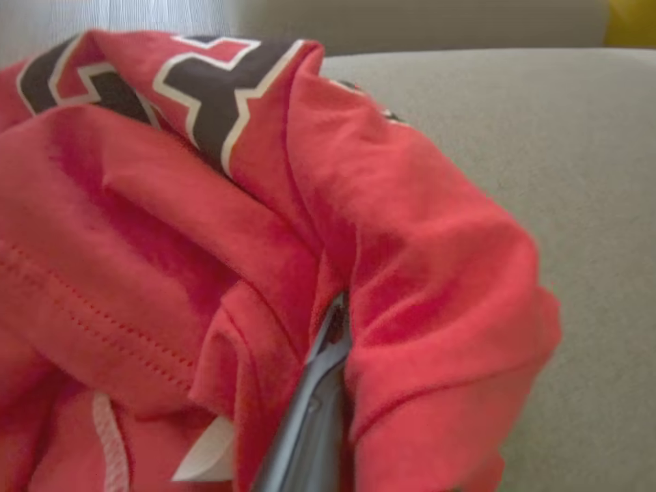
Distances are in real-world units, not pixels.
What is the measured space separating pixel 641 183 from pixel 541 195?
0.100 metres

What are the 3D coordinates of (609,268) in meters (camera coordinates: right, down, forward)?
(0.190, 0.016, 0.214)

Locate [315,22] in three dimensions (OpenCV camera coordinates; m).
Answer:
(-0.014, -0.253, 0.383)

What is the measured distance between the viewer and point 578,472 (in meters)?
0.161

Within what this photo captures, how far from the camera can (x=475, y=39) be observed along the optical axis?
432 millimetres

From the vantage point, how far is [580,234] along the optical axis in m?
0.225

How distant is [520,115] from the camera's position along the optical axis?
0.914ft

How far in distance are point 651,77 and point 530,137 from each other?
0.194 m

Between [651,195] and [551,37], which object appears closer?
[651,195]

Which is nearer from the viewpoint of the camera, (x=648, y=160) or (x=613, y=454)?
(x=613, y=454)

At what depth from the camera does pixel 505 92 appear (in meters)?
0.291

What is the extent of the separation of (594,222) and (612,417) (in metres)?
0.131

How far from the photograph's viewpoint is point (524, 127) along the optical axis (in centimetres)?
27.1

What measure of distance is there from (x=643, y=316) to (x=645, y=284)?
0.082ft

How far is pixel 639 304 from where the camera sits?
8.06 inches

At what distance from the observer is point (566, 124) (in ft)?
0.912

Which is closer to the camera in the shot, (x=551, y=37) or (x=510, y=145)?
(x=510, y=145)

